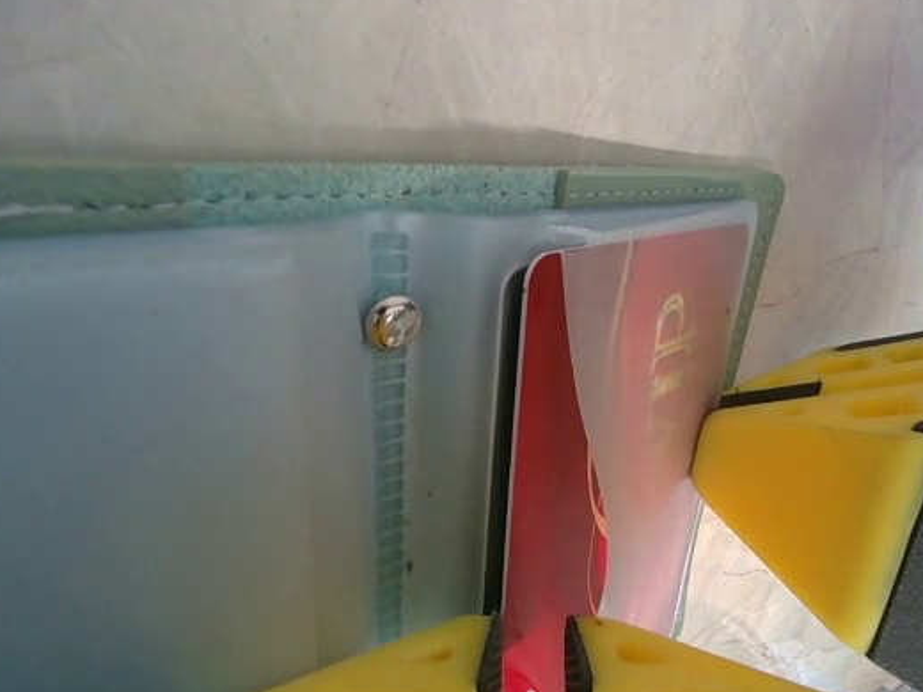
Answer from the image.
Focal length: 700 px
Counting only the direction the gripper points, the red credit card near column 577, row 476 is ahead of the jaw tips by 2.2cm.
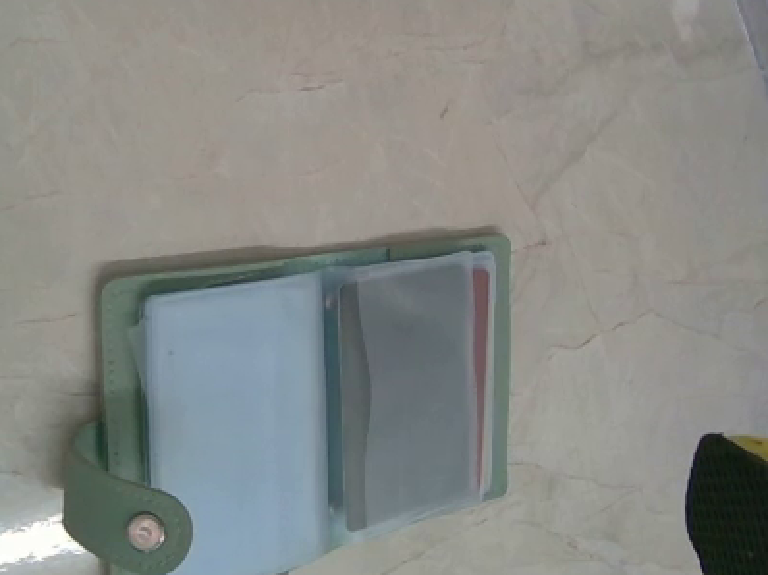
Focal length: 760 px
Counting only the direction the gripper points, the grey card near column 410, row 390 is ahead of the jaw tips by 13.6cm.
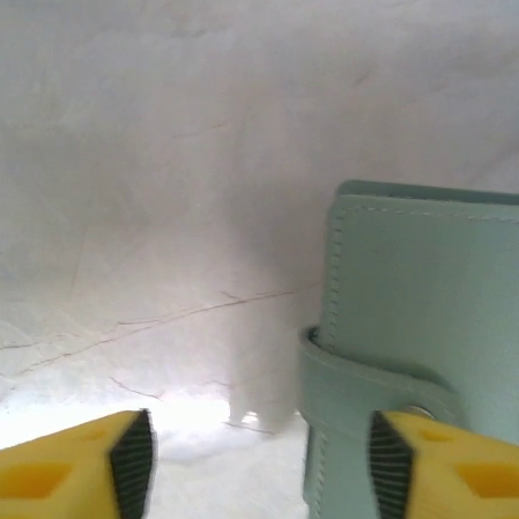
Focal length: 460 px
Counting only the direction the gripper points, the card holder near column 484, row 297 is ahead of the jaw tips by 1.6cm.
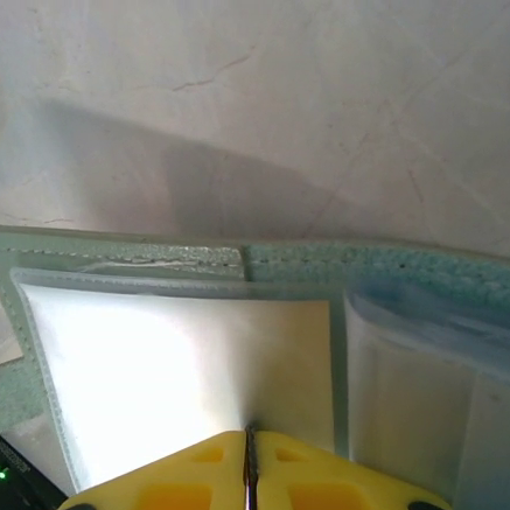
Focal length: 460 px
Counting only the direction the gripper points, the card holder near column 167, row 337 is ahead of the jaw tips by 0.5cm.
